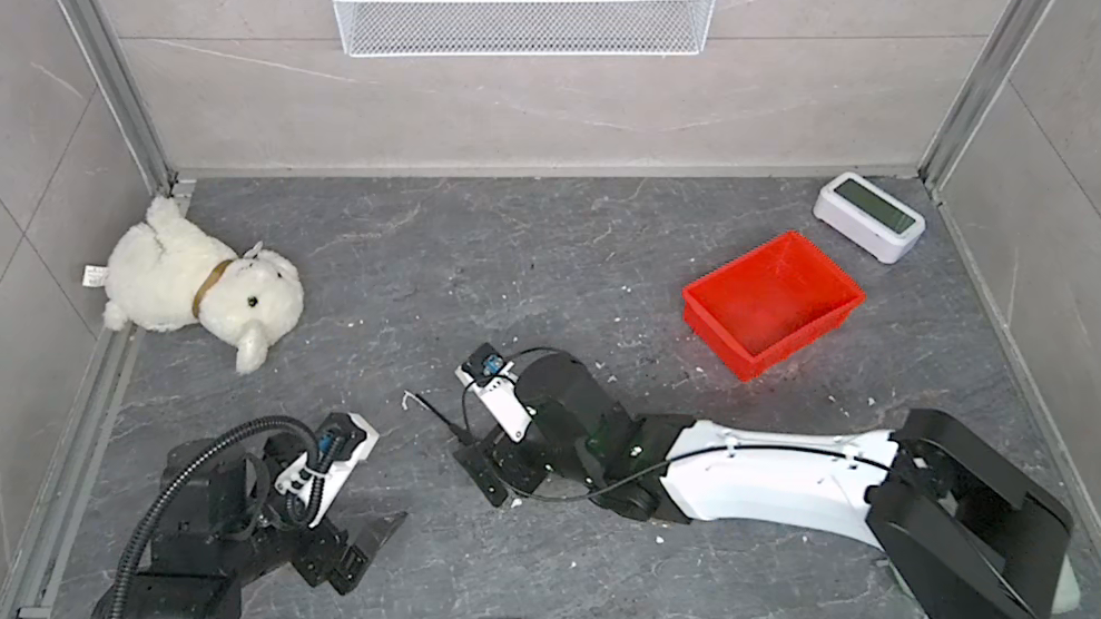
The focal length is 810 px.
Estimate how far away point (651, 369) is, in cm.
102.2
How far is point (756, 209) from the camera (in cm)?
119.7
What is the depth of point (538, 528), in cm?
89.0
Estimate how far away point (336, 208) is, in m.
1.196
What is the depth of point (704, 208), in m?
1.196
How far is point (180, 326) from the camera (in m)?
1.026
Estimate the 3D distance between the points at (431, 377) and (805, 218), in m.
0.593
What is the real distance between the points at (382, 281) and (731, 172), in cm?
56.9
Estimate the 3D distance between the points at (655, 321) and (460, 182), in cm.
37.0
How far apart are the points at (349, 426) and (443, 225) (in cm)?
52.5
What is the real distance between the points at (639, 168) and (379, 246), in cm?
42.7
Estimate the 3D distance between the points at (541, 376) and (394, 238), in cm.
51.3
